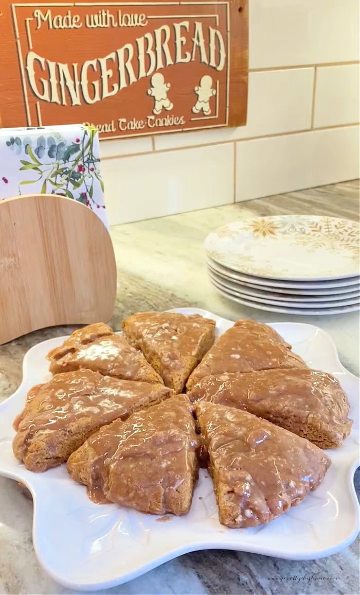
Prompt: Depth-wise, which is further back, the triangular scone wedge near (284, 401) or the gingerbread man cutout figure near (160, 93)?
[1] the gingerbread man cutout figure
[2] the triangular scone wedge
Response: 1

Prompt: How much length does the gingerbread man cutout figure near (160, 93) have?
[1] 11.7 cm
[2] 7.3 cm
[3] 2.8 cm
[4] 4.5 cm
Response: 4

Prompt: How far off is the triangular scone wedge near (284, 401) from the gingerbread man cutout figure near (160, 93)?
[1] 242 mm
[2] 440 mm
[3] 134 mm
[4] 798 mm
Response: 2

